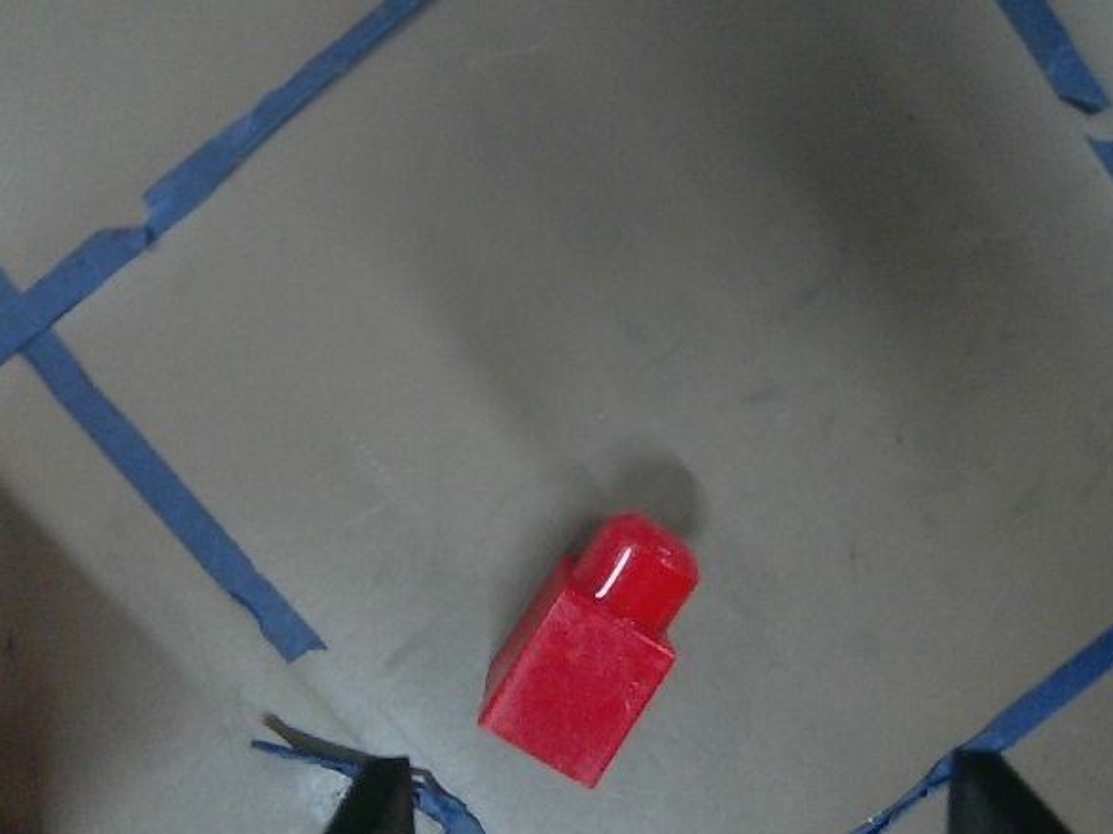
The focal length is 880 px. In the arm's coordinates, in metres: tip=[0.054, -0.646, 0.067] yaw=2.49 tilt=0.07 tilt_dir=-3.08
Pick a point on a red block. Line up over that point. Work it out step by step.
Red block: at (590, 662)
Where the gripper would land: (654, 700)
Offset right in the picture ≈ -0.014 m
Offset up in the picture ≈ 0.010 m
Picture right, in the arm's axes = (cos(yaw), sin(yaw)) = (cos(2.49), sin(2.49)) = (-0.795, 0.606)
Picture up, in the arm's axes = (-sin(yaw), cos(yaw)) = (-0.606, -0.795)
Move = offset right × picture right + offset up × picture up = -0.014 × (-0.795, 0.606) + 0.010 × (-0.606, -0.795) = (0.005, -0.016) m
Goal = tip + move = (0.054, -0.646) + (0.005, -0.016) = (0.059, -0.662) m
Length of the move = √(0.005² + (-0.016)²) = 0.017 m
Lined up already (within 0.02 m)? 0.017 < 0.02, so yes
